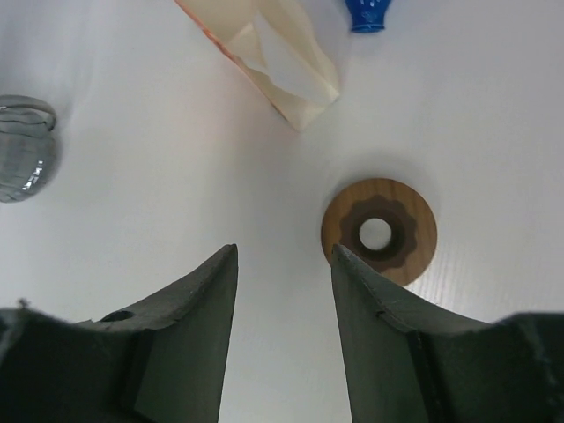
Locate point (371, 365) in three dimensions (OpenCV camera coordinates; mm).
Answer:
(20, 35, 79)

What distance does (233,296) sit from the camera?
142 mm

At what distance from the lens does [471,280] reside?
307mm

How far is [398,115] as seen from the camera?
328 mm

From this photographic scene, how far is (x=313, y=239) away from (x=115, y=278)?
0.220 metres

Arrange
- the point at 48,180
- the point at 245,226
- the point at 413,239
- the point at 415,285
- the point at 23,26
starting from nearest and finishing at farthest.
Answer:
the point at 413,239, the point at 415,285, the point at 245,226, the point at 48,180, the point at 23,26

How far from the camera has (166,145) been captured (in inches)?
14.59

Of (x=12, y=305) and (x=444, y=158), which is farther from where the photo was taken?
(x=12, y=305)

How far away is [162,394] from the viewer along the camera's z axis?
0.065 metres

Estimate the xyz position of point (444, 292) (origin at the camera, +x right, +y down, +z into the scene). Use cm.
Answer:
(14.4, 7.1, 31.1)

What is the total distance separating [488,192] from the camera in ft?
1.014

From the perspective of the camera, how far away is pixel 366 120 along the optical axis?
333 millimetres

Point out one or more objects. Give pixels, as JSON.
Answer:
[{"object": "wooden ring", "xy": [379, 231]}]

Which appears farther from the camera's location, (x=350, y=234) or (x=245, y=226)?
(x=245, y=226)

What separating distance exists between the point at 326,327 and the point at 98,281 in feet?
0.829

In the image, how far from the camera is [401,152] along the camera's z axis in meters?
0.325

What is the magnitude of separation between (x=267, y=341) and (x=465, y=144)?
0.870ft

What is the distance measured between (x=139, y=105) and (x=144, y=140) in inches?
1.60
